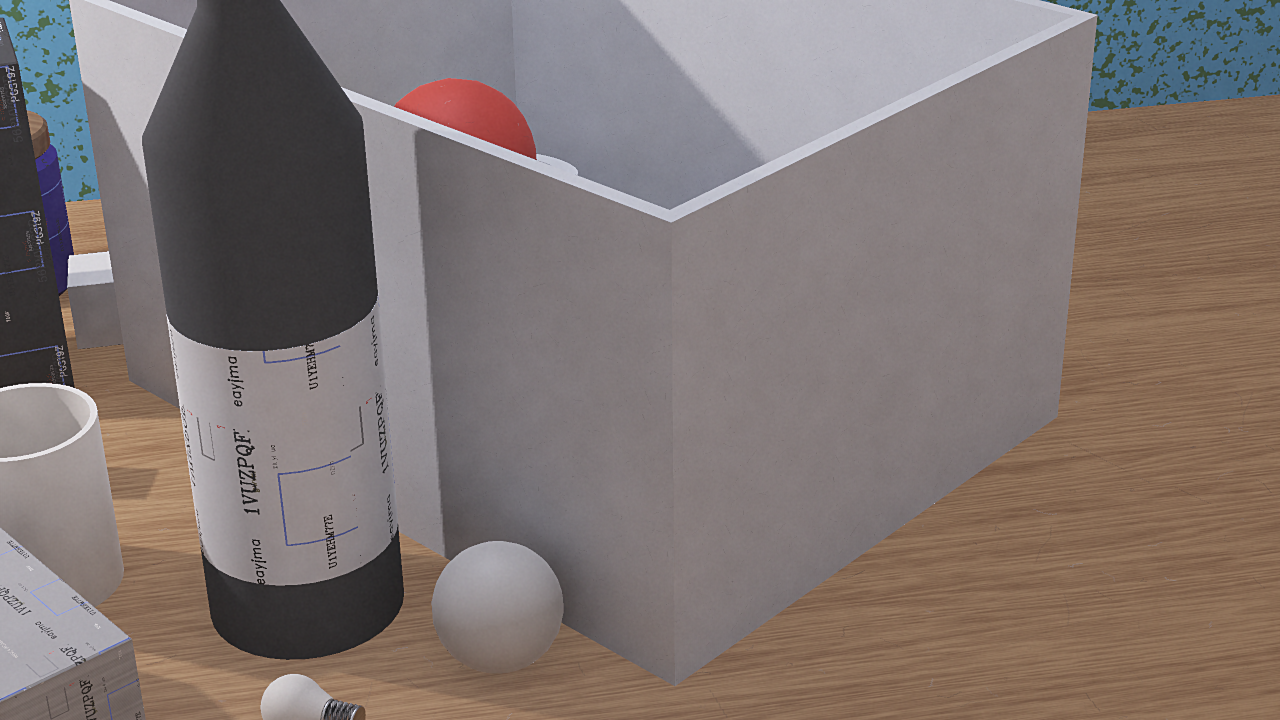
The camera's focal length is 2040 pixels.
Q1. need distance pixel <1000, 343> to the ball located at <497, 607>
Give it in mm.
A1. 296 millimeters

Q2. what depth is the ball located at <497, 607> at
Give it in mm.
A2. 851 millimeters

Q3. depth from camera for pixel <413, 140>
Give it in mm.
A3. 859 millimeters

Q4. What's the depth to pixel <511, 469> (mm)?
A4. 899 millimeters

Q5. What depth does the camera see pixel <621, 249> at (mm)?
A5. 793 millimeters

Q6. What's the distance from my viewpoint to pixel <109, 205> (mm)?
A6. 1057 millimeters

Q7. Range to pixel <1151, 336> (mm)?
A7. 1141 millimeters

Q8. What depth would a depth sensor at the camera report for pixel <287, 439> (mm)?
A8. 841 millimeters

